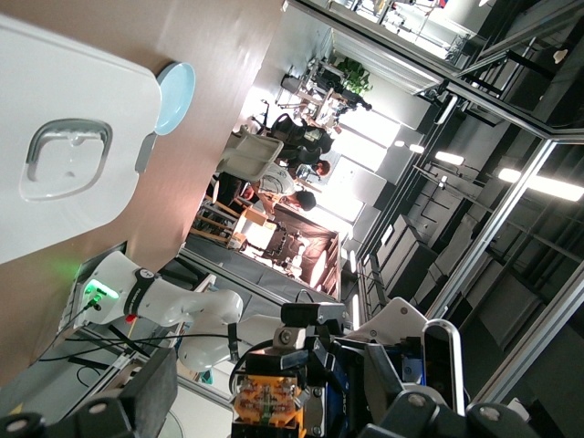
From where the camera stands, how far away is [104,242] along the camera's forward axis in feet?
2.889

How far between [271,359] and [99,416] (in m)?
0.090

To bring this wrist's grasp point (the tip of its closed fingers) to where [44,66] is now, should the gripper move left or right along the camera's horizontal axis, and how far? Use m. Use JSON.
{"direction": "left", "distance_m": 0.206}

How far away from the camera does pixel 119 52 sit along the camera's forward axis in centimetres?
60.6

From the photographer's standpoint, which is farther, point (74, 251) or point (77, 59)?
point (74, 251)

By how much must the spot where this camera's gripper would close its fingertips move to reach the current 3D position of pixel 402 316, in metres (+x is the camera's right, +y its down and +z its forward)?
(0.109, 0.023, 0.158)

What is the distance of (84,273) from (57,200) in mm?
542

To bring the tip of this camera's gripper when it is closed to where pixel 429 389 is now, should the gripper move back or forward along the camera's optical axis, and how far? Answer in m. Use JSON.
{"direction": "forward", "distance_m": 0.094}

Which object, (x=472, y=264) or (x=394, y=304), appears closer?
(x=394, y=304)

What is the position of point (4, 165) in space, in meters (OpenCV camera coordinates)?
(-0.257, -0.051, 0.310)

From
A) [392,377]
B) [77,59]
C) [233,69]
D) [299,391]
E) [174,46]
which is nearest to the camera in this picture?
[392,377]

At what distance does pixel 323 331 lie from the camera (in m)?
0.240

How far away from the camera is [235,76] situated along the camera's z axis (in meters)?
1.203

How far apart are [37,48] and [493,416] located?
0.384m

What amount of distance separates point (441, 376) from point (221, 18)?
3.097 ft

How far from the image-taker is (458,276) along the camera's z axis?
57.26 inches

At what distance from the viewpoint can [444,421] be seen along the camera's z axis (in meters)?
0.102

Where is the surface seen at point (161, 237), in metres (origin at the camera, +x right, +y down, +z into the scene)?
(-0.478, 0.053, 1.258)

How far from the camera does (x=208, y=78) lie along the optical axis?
1002 millimetres

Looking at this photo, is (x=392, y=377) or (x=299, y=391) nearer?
(x=392, y=377)

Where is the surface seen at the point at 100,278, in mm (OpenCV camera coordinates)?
(-485, 139, 876)

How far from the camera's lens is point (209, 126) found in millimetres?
1190

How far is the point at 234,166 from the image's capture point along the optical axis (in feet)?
6.775

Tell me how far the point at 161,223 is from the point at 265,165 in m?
0.950

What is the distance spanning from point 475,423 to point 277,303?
1.490 metres

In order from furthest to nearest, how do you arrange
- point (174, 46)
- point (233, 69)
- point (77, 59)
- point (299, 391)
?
point (233, 69) > point (174, 46) > point (77, 59) > point (299, 391)

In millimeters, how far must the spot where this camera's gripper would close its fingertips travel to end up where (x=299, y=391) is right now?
31
